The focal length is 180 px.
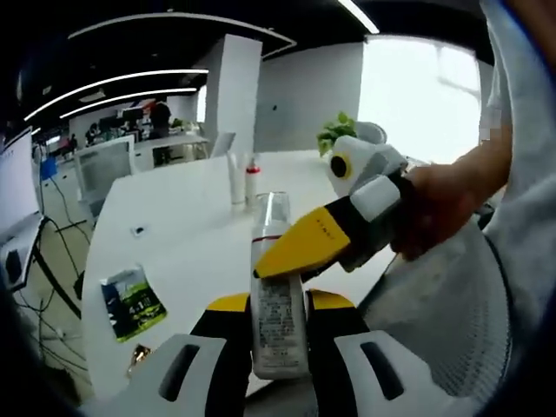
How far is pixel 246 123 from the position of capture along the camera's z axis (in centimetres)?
287.5

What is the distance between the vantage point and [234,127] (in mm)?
2754

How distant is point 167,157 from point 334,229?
14.740ft

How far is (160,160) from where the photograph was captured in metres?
3.418

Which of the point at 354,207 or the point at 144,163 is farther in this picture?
the point at 144,163

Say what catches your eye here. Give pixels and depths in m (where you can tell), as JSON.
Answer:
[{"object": "green packet", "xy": [131, 302]}, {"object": "clear bottle", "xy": [279, 339]}, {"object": "small gold wrapper", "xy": [140, 355]}, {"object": "potted plant", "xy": [335, 132], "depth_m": 1.073}, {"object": "white mesh chair", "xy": [452, 322]}, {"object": "white table", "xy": [190, 225], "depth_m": 0.454}]

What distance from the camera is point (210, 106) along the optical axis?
255.9 centimetres

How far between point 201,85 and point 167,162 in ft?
9.859

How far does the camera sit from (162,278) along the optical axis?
283mm

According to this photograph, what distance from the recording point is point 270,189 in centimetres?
71.5

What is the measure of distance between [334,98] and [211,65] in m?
2.168

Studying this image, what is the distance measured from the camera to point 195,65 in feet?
11.049

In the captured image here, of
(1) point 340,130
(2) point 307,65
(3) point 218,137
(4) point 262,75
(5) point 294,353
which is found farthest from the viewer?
(4) point 262,75

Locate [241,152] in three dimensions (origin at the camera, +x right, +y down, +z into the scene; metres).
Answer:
(-0.107, -0.149, 0.470)

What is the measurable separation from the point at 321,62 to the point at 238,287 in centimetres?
331.4

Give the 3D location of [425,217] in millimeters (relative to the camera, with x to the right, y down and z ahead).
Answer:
(132, 8, 131)

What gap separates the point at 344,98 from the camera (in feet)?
7.442

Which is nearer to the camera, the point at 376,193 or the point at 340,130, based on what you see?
the point at 376,193
